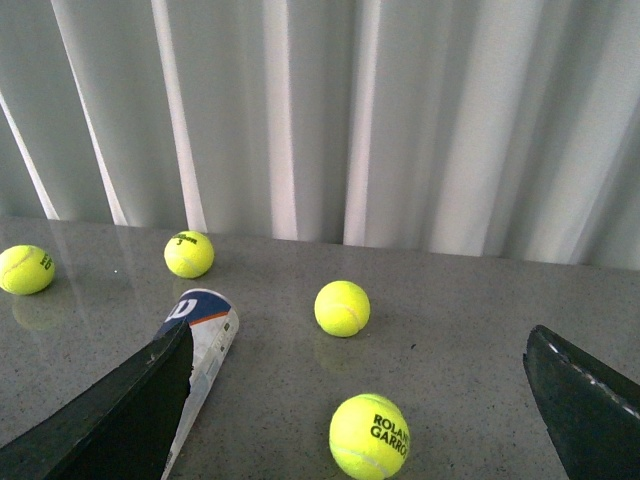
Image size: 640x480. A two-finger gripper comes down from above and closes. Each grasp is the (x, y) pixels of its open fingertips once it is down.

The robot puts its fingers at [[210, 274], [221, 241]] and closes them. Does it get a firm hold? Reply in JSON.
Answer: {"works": false, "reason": "slips"}

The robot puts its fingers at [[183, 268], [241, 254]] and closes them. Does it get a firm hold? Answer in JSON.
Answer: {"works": false, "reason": "slips"}

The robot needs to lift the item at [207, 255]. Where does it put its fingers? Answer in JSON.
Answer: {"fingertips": [[160, 262], [219, 250]]}

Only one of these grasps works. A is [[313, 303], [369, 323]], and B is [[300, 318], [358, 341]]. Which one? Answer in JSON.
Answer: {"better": "A", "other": "misses"}

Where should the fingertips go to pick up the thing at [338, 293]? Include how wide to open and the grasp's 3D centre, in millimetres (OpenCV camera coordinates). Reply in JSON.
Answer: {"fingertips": [[309, 306], [375, 315]], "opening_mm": 81, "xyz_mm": [27, 80, 485]}

